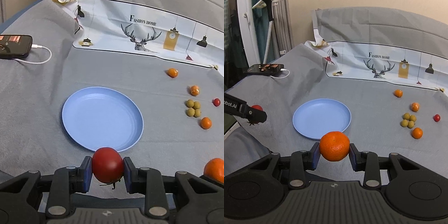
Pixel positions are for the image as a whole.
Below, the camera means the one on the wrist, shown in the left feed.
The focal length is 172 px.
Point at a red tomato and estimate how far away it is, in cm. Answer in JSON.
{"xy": [107, 165], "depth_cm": 12.7}
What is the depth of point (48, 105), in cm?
37.0
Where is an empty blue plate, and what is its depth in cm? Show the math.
Location: (102, 117)
Endpoints: (61, 118), (143, 120)
Span in pixels = sqrt((143 - 61)^2 + (120 - 118)^2) = 82 px
Real span ≈ 19.9 cm
Distance = focal length * real span / span in pixels = 172 * 19.9 / 82 = 41.7 cm
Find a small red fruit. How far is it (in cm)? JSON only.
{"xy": [216, 102], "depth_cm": 57.9}
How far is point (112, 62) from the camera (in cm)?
59.8
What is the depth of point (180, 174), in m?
0.09
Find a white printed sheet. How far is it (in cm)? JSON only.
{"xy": [143, 32], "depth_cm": 69.3}
